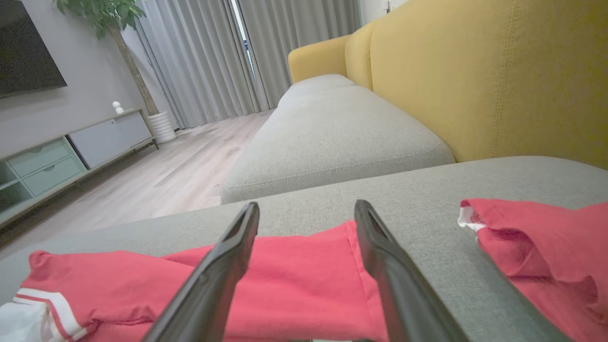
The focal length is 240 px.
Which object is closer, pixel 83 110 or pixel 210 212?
pixel 210 212

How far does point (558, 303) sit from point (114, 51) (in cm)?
388.5

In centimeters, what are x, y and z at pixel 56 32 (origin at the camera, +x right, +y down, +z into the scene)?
(-233.0, -131.3, 215.8)

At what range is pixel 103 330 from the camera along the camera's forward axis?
6.75 inches

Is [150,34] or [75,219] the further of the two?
[150,34]

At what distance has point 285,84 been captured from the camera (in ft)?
11.35

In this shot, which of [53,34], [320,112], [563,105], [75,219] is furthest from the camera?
[53,34]

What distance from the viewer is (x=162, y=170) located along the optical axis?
199.0cm

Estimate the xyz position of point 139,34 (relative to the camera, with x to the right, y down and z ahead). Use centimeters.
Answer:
(-223.1, -185.6, 325.6)

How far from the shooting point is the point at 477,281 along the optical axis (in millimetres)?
166

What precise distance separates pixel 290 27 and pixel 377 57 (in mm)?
2425

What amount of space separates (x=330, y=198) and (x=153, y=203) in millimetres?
1445

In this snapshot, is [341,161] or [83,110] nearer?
[341,161]

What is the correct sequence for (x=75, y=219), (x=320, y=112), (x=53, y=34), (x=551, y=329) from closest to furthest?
(x=551, y=329), (x=320, y=112), (x=75, y=219), (x=53, y=34)

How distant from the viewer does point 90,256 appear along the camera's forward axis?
254 millimetres

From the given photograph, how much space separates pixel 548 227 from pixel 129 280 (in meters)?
0.31

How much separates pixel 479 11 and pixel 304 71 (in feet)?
7.65

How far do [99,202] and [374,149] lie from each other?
2010mm

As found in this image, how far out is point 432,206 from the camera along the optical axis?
261 millimetres

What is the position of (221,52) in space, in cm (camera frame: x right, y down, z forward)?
(-112.5, -161.5, 332.9)

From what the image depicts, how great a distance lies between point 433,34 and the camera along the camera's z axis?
0.59 metres

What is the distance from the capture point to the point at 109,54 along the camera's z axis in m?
2.73

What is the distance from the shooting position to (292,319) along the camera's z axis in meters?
0.15
